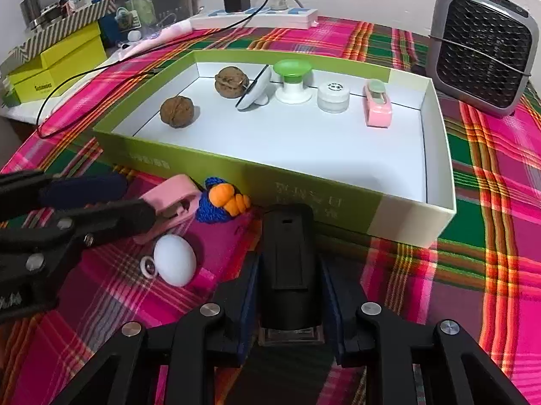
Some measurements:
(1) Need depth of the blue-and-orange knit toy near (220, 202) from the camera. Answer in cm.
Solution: I'd say 13cm.
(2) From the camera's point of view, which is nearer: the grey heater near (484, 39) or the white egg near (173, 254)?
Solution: It looks like the white egg is nearer.
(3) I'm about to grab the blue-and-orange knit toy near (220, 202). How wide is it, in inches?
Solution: It's about 1in across.
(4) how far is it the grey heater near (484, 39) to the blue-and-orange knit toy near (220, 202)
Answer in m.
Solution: About 0.27m.
